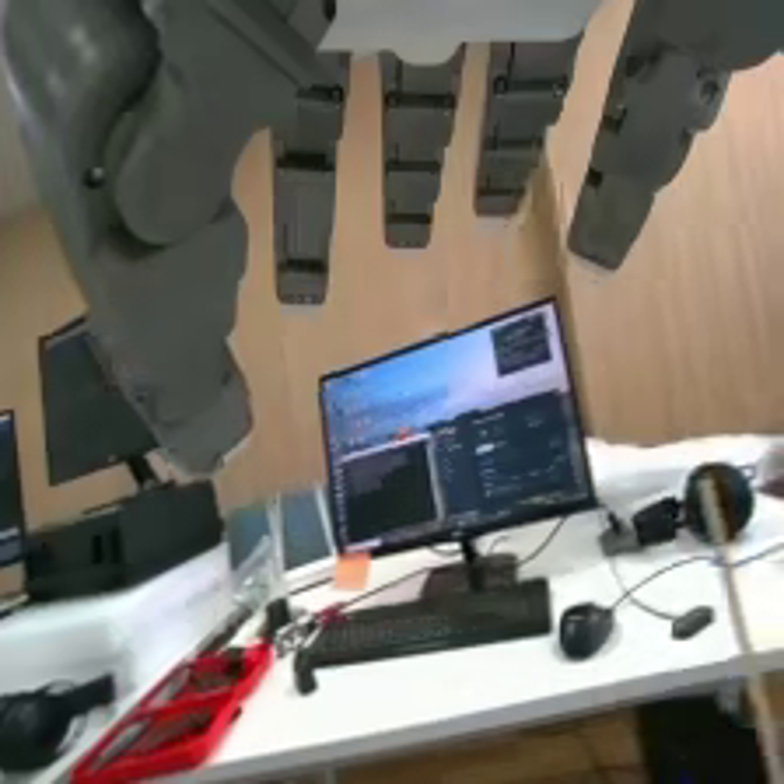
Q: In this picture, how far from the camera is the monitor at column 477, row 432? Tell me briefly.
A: Around 38.8 inches.
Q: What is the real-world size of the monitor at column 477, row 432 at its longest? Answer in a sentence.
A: It comes to about 20.7 inches.
